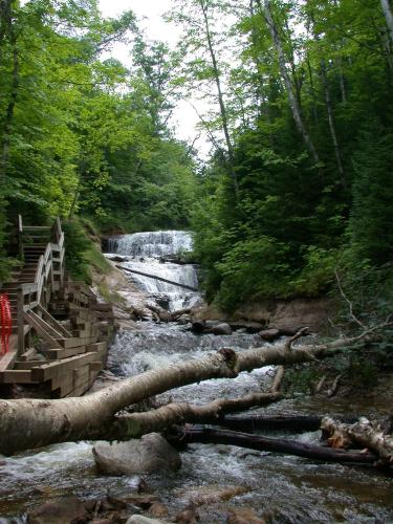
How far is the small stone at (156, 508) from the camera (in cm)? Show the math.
Edges: (148, 510), (167, 510)
Actual size ≈ 17.4 cm
Apparent size = 167 - 148 = 19 px
Focal length ≈ 450 px
Depth = focal length * actual size / apparent size = 450 * 17.4 / 19 = 412.1 cm
